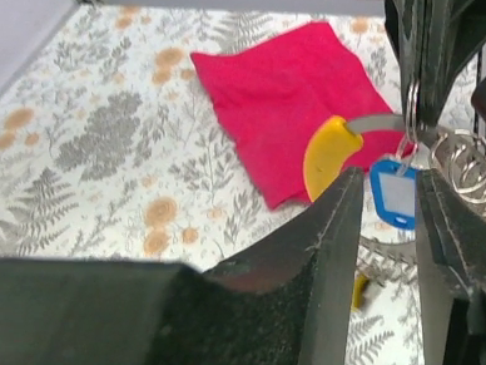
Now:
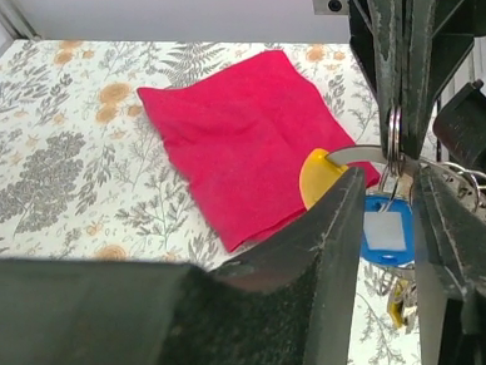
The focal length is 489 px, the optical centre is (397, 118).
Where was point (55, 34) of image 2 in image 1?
[117, 0]
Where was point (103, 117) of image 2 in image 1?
[158, 79]
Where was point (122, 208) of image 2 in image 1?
[174, 164]
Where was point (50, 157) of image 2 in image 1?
[111, 114]
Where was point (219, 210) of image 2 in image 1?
[263, 169]
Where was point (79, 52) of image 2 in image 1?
[138, 17]
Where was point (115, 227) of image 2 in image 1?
[168, 181]
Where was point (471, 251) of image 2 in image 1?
on the gripper
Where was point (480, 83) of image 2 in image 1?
out of view
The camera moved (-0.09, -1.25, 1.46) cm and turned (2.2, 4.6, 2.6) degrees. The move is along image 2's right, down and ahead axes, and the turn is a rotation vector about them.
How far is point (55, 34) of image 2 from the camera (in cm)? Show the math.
Same point in image 1: (117, 0)
Lens distortion: too large to triangulate
Estimated depth ~ 85.6 cm
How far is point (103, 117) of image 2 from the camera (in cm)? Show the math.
Same point in image 1: (158, 79)
Lens distortion: small
Corrected for the turn = (158, 79) rotated by (-2.2, -4.6, -2.6) degrees = (107, 109)
Shift in y = 109 - 117 = -8 px, too small to triangulate
Estimated depth ~ 68.5 cm
